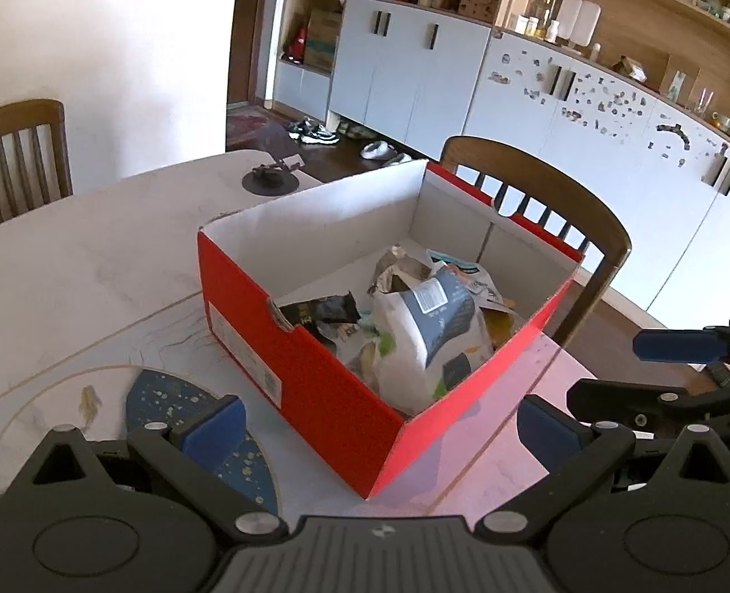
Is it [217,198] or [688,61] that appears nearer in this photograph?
[217,198]

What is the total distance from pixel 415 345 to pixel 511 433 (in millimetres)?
169

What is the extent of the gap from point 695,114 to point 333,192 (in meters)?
1.909

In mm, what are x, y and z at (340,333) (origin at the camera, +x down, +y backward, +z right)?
(30, -340, -20)

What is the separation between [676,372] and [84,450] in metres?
2.163

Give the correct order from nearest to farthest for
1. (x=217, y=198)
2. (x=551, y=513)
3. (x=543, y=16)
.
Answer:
1. (x=551, y=513)
2. (x=217, y=198)
3. (x=543, y=16)

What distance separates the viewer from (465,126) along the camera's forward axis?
200.3 centimetres

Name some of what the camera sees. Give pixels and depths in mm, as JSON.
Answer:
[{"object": "black wrapper", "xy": [324, 312], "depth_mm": 364}, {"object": "red cardboard box", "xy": [296, 368], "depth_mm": 265}, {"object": "pale table", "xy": [48, 272], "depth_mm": 381}]

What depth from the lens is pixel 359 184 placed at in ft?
1.339

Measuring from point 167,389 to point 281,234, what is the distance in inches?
6.60

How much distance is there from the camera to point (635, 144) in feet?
4.741

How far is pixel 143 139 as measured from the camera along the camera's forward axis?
3.670ft

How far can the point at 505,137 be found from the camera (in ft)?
6.159

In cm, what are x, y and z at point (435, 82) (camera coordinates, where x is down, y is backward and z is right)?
(-113.3, -200.9, 36.4)

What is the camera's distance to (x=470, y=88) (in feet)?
6.198

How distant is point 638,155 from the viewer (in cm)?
145.3

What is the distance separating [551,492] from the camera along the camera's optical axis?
0.065m

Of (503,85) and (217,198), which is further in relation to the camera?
(503,85)
